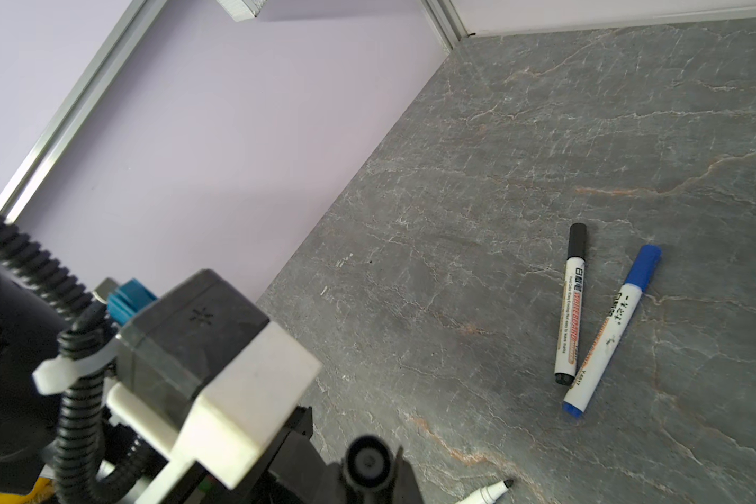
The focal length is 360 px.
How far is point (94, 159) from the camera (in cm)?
55.1
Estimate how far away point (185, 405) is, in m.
0.085
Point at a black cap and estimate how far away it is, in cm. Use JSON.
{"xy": [578, 231], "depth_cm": 32.3}
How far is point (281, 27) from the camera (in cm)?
57.4
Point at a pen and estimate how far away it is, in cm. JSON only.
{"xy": [624, 306], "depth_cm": 26.9}
